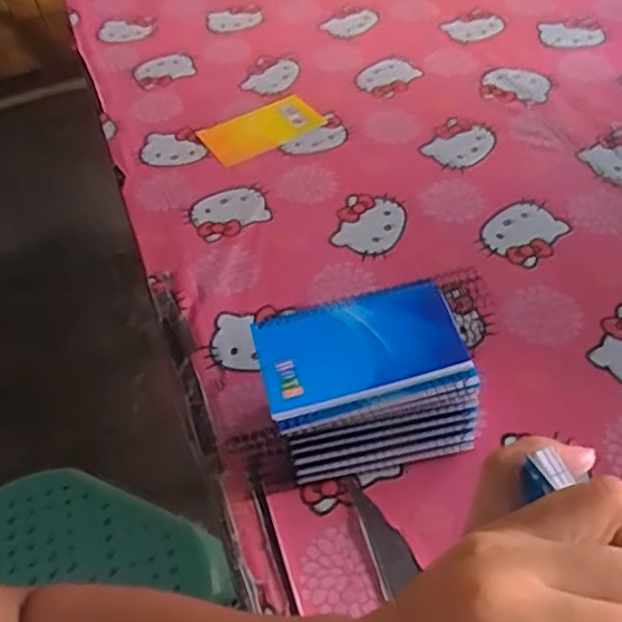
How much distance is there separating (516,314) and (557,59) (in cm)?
43.5

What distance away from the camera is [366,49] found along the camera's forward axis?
956mm

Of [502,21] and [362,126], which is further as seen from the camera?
[502,21]

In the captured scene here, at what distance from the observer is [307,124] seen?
2.746 feet

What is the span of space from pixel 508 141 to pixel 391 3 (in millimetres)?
357

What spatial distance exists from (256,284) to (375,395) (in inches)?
9.48

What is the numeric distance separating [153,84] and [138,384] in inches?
40.67

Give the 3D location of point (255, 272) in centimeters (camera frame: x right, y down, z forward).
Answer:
(-5.0, -3.5, 67.7)

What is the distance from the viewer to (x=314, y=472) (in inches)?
20.04

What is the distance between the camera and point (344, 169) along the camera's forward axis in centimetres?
77.3

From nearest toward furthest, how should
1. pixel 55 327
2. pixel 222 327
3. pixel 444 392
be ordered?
pixel 444 392
pixel 222 327
pixel 55 327

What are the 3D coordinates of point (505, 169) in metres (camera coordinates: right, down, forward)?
(0.203, -0.146, 0.745)

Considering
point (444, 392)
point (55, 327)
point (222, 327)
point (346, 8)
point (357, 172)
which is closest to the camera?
point (444, 392)

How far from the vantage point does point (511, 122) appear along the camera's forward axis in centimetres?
79.6

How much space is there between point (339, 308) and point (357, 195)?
26.1 cm

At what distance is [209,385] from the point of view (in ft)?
1.952

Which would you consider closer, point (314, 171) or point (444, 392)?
point (444, 392)

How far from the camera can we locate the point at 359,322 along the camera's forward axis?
49.0cm

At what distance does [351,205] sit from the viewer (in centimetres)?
72.5

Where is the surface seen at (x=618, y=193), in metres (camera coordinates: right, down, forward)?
(0.303, -0.116, 0.697)

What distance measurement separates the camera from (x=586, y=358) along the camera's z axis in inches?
22.25

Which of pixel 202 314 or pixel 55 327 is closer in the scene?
pixel 202 314

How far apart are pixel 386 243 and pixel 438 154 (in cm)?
14.3
